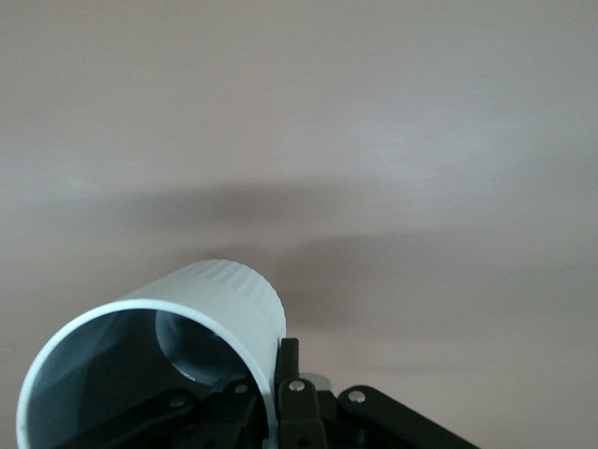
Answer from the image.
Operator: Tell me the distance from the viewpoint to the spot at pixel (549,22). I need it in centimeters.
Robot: 23.5
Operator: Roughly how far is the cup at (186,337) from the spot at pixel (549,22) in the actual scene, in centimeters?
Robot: 30.4
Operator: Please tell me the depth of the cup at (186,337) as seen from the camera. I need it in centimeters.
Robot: 21.0
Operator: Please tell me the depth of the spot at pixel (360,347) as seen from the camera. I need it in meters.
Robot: 0.276
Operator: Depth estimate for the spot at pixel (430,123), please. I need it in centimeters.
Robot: 25.0
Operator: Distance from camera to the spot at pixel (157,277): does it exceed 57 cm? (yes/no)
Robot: No.
